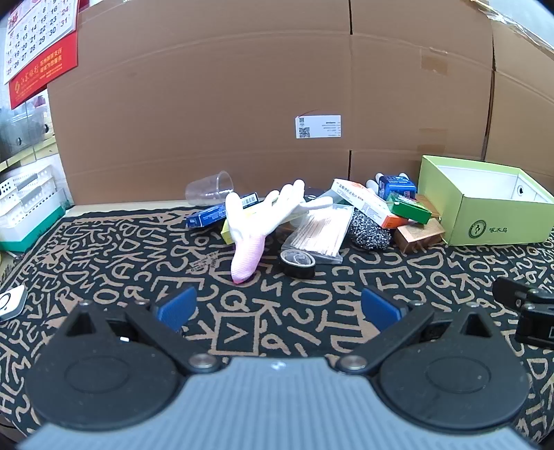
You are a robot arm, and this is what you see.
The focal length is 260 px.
How much distance separates the camera from the pink-cuffed glove located at (258, 225) in inches?
Answer: around 11.9 in
i need the depth for the point at (487, 268)
Measure in inches.
Answer: around 11.2 in
what depth is the point at (221, 141) at
Measure in inches.
Answer: around 17.7 in
Tell me whether the point at (405, 343) is closer to the camera than the point at (152, 175).
Answer: yes
what is distance between the pink-cuffed glove located at (258, 225) and the point at (61, 269)
Measure in inches.
Answer: around 13.4 in
